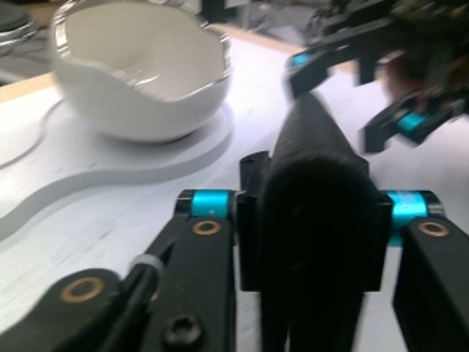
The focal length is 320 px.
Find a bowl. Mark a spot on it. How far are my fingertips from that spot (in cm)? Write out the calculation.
Where the fingertips would meet: at (299, 197), depth ≈ 11.4 cm
Bowl: at (139, 57), depth ≈ 30.4 cm
Forward = object depth - fingertip depth = 30.4 - 11.4 = 19.0 cm
Right of the fingertips ≈ -13.7 cm
Down from the fingertips ≈ -12.1 cm
Distance = √(forward² + right² + down²) = √(19.0² + (-13.7)² + (-12.1)²) = 26.4 cm
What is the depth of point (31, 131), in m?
0.268
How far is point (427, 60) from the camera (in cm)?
20.4
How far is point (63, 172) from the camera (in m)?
0.233
